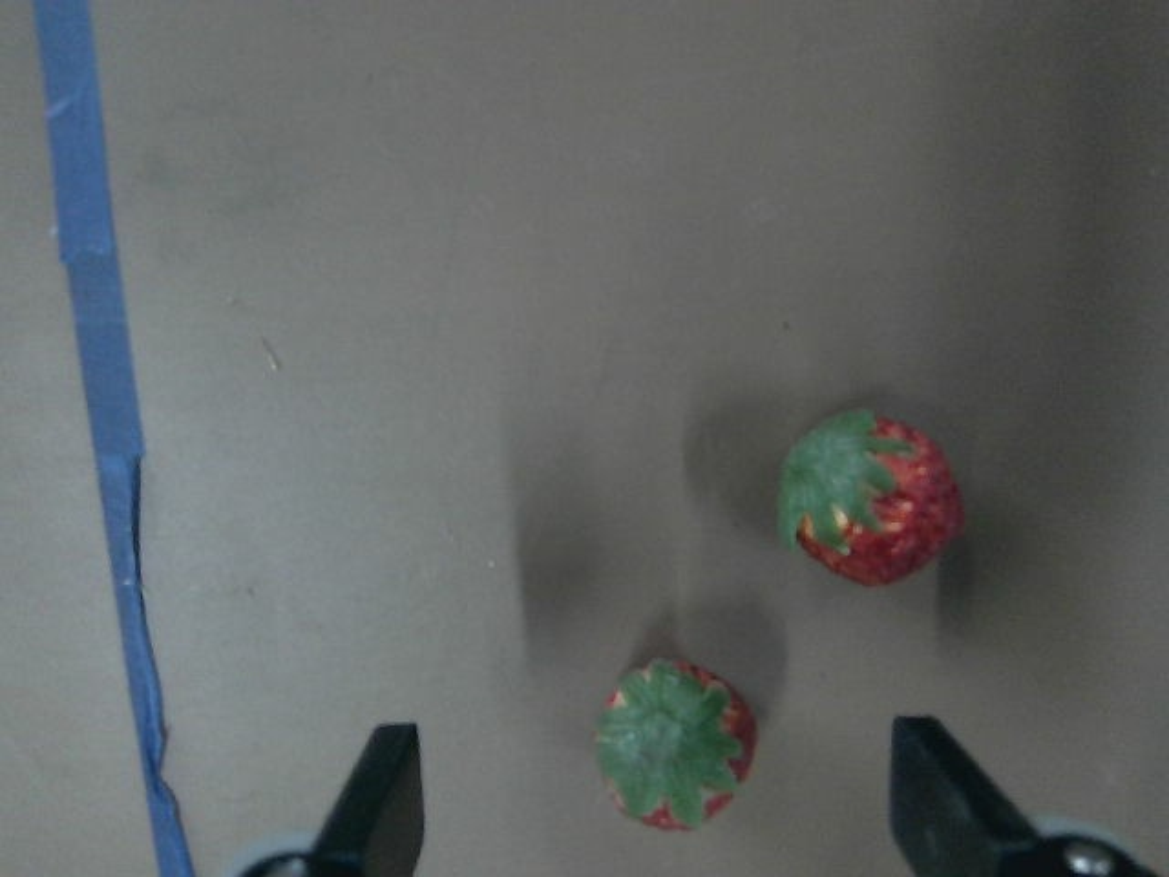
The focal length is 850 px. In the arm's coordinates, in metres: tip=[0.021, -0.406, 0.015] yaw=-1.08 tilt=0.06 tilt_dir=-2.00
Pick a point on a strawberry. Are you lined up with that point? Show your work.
Strawberry: pixel (870, 501)
Going straight down, the gripper lands at: (651, 746)
Error right in the image ~ 0.037 m
Error up in the image ~ 0.048 m
Image right, in the arm's axes = (cos(yaw), sin(yaw)) = (cos(-1.08), sin(-1.08)) = (0.471, -0.882)
Image up, in the arm's axes = (-sin(yaw), cos(yaw)) = (0.882, 0.471)
Move = error right * image right + error up * image up = 0.037 * (0.471, -0.882) + 0.048 * (0.882, 0.471) = (0.060, -0.010) m
Target = tip + move = (0.021, -0.406) + (0.060, -0.010) = (0.081, -0.416) m
Distance to move = sqrt(0.060**2 + (-0.010)**2) = 0.061 m
Lined up (within 0.02 m)? 0.061 >= 0.02, so no
